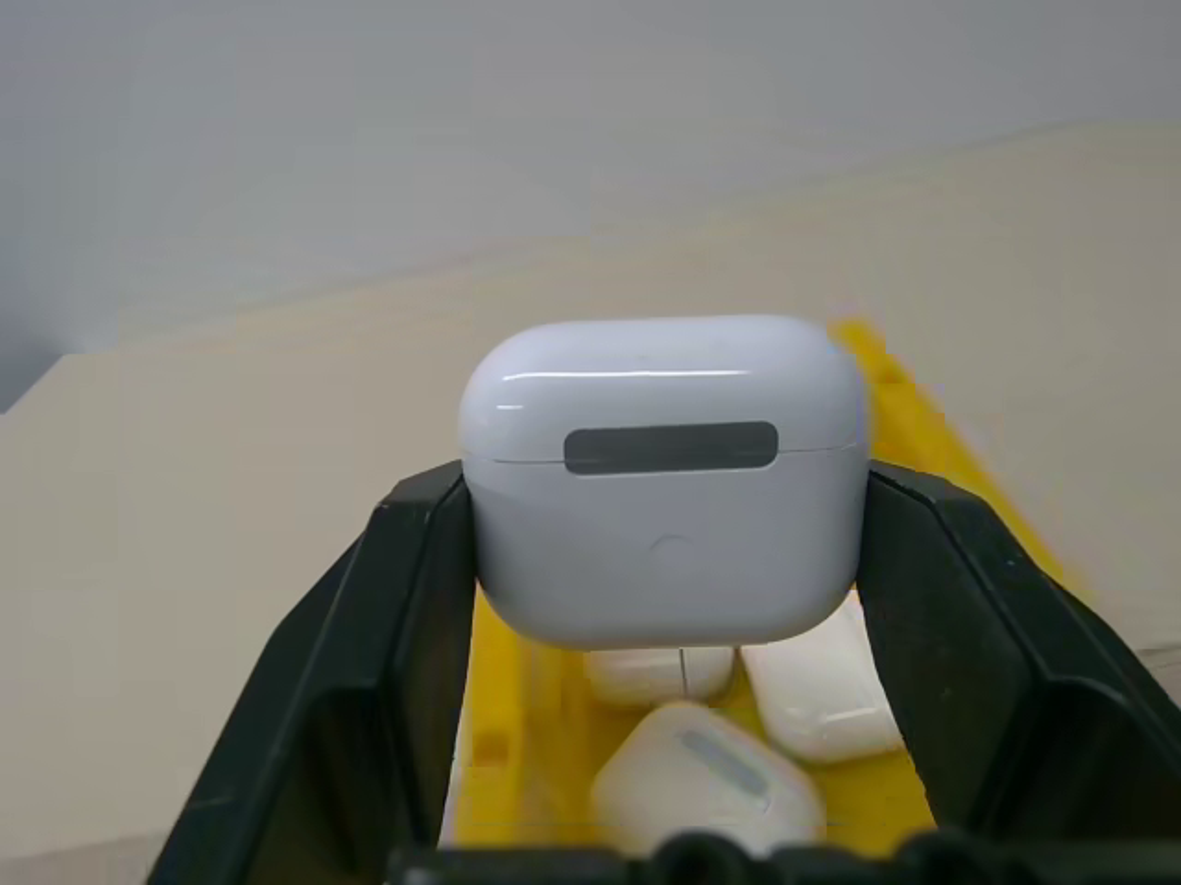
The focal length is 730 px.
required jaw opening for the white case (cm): 5
